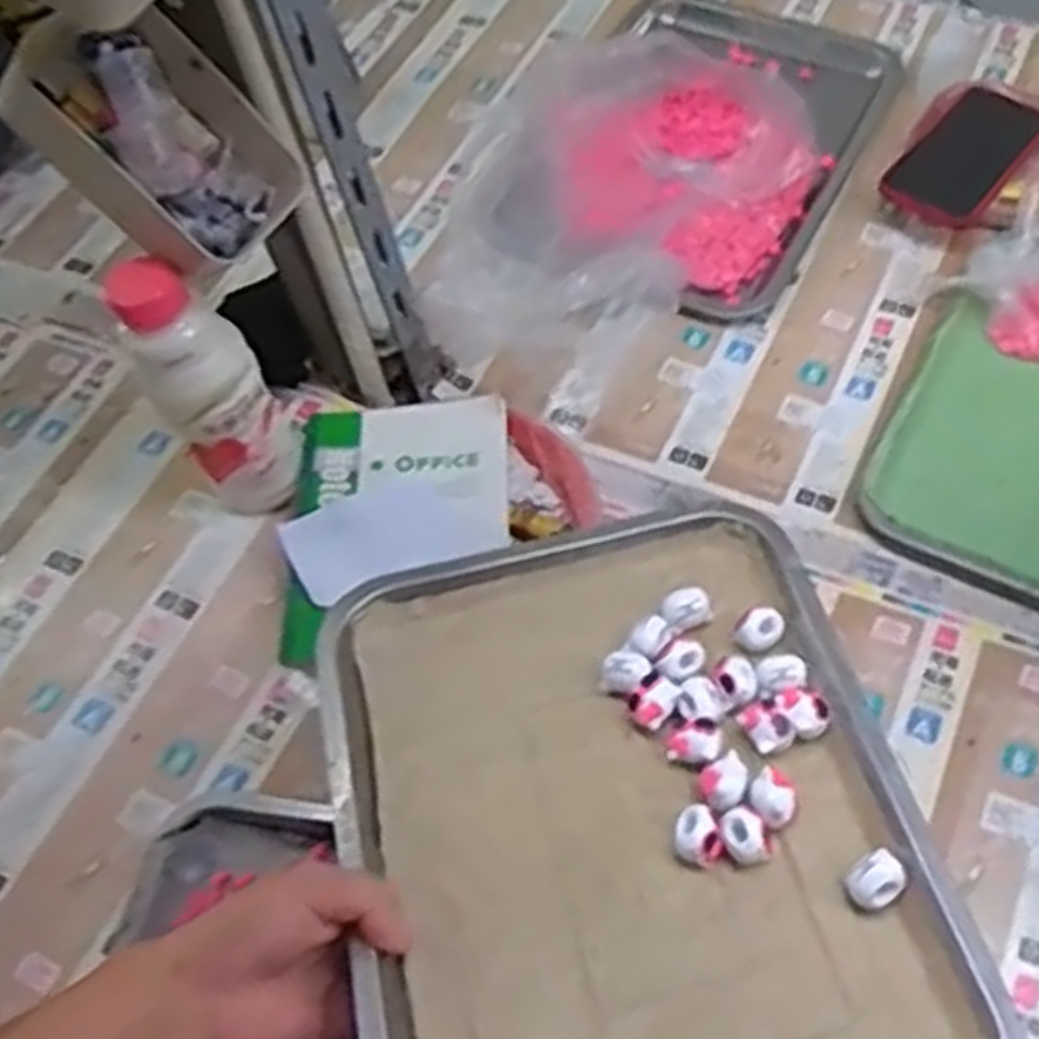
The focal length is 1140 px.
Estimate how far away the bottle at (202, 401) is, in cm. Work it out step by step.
Opposite edges: (118, 263), (290, 502)
Real size ≈ 18.6 cm
Size in pixels = √((290 − 118)² + (502 − 263)²) = 294 px
Depth = focal length × real size ÷ size in pixels = 1140 × 18.6 ÷ 294 = 72.1 cm
